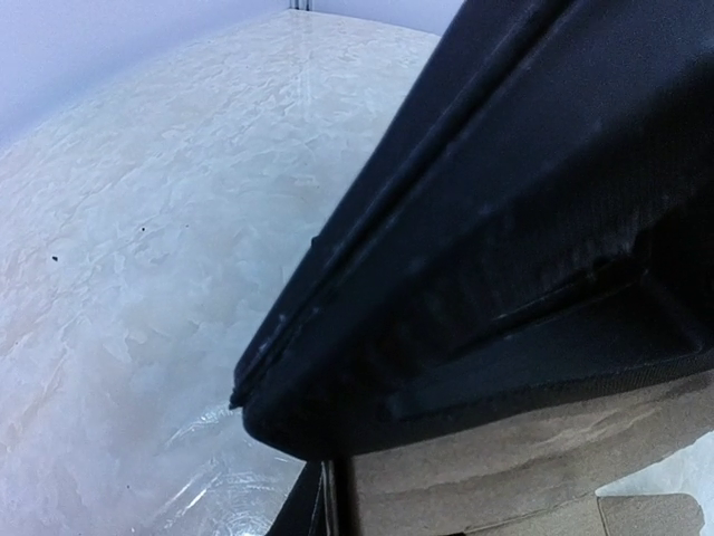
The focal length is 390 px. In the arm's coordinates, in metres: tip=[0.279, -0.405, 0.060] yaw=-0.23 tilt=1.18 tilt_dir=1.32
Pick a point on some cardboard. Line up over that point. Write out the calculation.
Cardboard: at (529, 468)
Spot straight below the gripper: (363, 463)
Gap right in the image ≈ 0.073 m
Gap up in the image ≈ 0.005 m
Image right, in the arm's axes = (cos(yaw), sin(yaw)) = (cos(-0.23), sin(-0.23)) = (0.974, -0.228)
Image up, in the arm's axes = (-sin(yaw), cos(yaw)) = (0.228, 0.974)
Move = gap right * image right + gap up * image up = 0.073 * (0.974, -0.228) + 0.005 * (0.228, 0.974) = (0.072, -0.012) m
Target = tip + move = (0.279, -0.405) + (0.072, -0.012) = (0.351, -0.417) m
Length of the move = sqrt(0.072^2 + (-0.012)^2) = 0.073 m
Lined up to begin with (within 0.02 m)? 0.073 >= 0.02, so no
